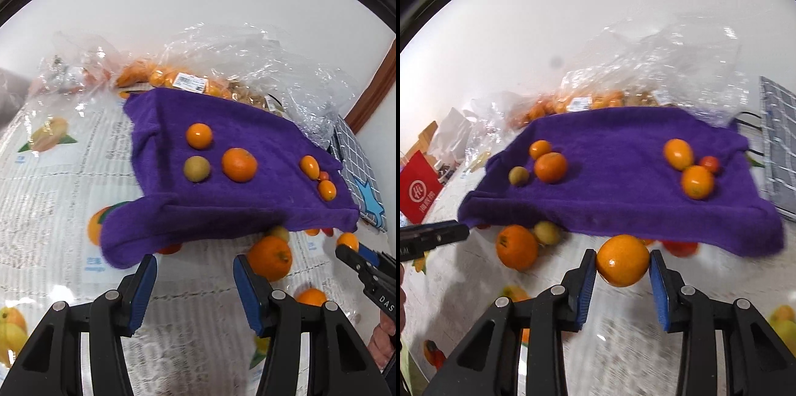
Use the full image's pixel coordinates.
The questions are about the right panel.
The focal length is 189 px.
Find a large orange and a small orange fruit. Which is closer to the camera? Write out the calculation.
Large orange: at (516, 247), depth ≈ 14.1 cm
Small orange fruit: at (623, 261), depth ≈ 10.3 cm
Comparison: 10.3 < 14.1
Answer: small orange fruit
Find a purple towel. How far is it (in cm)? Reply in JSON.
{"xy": [619, 183], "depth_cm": 20.9}
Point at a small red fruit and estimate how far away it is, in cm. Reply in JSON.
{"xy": [710, 164], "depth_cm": 18.8}
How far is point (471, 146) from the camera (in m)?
0.30
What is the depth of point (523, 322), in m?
0.06
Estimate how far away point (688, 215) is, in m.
0.14
